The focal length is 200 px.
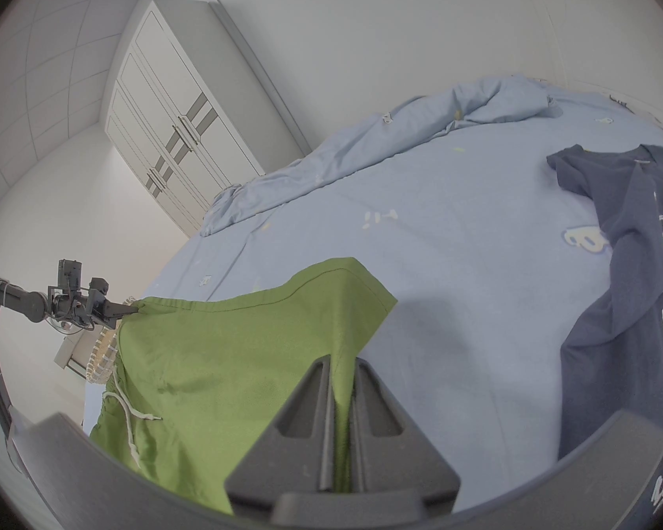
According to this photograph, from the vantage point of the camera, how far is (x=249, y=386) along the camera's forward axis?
0.14 meters

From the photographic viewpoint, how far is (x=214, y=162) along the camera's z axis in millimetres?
1180

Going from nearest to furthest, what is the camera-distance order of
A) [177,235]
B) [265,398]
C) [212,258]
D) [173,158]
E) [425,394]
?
[425,394], [265,398], [212,258], [173,158], [177,235]

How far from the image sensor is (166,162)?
4.178 ft

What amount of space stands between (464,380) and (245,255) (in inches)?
15.74

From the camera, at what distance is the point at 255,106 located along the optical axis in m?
1.08

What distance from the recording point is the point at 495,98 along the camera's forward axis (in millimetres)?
293

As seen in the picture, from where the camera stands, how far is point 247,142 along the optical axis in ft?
3.41

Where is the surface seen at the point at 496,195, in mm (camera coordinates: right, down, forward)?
(182, -75, 178)

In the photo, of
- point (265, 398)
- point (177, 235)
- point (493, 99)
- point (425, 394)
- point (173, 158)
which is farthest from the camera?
point (177, 235)

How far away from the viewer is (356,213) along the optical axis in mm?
296

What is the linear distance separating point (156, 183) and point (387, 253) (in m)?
2.30

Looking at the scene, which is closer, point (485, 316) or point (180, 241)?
point (485, 316)

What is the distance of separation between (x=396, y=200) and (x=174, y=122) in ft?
5.34

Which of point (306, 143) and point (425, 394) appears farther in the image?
point (306, 143)

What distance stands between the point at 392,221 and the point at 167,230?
2.59 m

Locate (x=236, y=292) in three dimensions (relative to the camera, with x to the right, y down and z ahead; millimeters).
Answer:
(-150, 45, 306)

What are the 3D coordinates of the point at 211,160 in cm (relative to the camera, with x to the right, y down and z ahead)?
(-82.9, -70.6, 117.1)

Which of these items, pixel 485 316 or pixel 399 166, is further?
pixel 399 166

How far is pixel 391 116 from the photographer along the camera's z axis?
1.429ft

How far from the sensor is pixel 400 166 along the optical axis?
349 mm

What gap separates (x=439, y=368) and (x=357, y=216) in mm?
228

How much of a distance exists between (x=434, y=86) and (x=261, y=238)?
4.423 feet
